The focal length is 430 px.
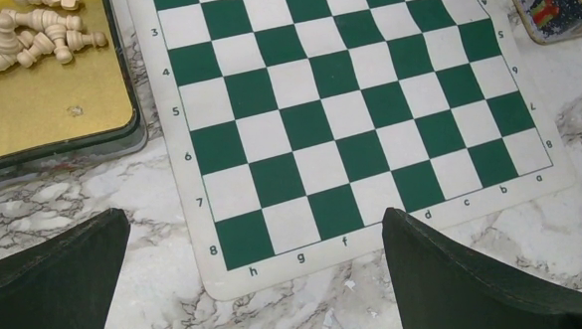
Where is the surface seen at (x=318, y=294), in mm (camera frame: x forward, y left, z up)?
(323, -21, -97)

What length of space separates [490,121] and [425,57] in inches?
3.21

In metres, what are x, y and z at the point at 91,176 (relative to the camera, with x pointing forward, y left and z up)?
(0.315, 0.149, -0.009)

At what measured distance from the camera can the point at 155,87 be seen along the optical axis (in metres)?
0.339

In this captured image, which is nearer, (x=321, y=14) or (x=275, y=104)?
(x=275, y=104)

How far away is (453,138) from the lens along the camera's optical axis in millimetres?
375

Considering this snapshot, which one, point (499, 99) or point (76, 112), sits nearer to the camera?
point (76, 112)

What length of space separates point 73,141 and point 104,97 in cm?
7.1

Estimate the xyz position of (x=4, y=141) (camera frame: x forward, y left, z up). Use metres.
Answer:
(0.307, 0.211, 0.017)

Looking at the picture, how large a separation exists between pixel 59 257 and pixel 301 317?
244 millimetres

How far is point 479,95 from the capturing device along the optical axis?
0.391 metres

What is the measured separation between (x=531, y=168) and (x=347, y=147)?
0.167 m

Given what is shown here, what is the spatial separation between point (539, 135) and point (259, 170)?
25.5 cm

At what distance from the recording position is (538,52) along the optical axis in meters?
0.417

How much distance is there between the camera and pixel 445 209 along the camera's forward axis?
0.357 meters

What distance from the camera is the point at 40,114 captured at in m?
0.316

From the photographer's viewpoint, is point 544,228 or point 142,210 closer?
point 142,210

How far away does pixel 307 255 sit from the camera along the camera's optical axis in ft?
1.074

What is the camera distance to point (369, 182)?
351mm

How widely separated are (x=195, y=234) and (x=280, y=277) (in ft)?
0.231

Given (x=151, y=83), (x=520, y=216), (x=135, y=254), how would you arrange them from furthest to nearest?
(x=520, y=216) > (x=151, y=83) > (x=135, y=254)

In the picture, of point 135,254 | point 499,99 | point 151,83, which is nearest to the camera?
point 135,254

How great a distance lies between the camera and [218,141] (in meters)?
0.338
